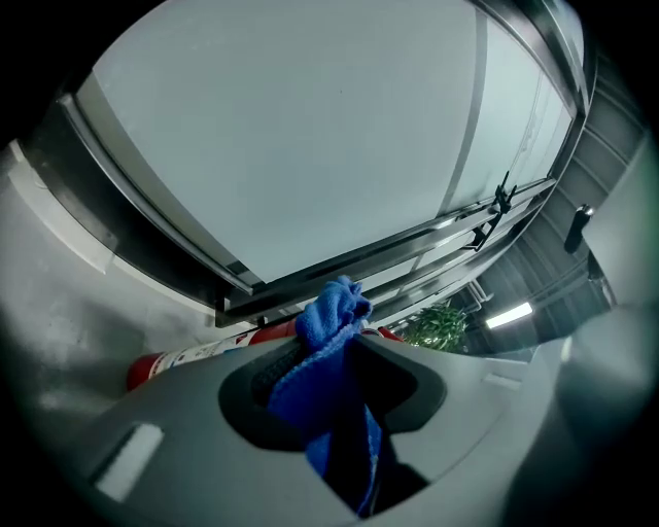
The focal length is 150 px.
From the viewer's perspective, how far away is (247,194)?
0.232 metres

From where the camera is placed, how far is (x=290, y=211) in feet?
0.951

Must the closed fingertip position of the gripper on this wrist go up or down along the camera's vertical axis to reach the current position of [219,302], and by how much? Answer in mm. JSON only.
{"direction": "down", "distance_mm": 65}

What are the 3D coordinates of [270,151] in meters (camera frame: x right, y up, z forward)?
(-0.087, 0.164, 0.193)

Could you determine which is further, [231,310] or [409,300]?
[409,300]

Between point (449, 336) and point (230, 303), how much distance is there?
2.119 m

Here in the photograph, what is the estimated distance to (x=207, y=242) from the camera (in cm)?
27.2

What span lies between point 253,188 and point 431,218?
53.3 cm

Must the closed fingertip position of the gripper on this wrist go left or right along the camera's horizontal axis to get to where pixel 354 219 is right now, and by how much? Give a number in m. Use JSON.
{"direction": "right", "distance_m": 0.054}

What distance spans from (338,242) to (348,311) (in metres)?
0.311

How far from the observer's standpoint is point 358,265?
1.322 feet

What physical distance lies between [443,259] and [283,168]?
2.379 ft

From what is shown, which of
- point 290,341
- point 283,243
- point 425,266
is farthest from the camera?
point 425,266

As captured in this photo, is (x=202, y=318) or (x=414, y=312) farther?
(x=414, y=312)

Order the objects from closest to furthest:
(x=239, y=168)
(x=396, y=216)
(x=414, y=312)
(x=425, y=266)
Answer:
(x=239, y=168)
(x=396, y=216)
(x=425, y=266)
(x=414, y=312)

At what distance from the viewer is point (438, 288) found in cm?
119.8

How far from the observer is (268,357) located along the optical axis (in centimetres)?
7.2

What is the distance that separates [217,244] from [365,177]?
333mm

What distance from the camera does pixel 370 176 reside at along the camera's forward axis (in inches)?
11.00

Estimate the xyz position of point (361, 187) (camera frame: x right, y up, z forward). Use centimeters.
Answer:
(6.7, 15.3, 29.6)

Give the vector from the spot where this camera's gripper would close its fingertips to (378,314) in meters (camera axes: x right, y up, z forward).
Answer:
(0.394, -0.372, 1.083)

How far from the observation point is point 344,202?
1.025 feet

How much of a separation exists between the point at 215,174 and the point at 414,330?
2.194 metres

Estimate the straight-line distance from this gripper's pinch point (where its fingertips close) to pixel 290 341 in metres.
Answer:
0.037

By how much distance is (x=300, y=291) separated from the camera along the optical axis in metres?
0.399

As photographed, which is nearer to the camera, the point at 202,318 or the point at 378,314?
the point at 202,318

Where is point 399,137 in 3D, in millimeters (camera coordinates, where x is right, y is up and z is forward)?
(128, 229, 224)
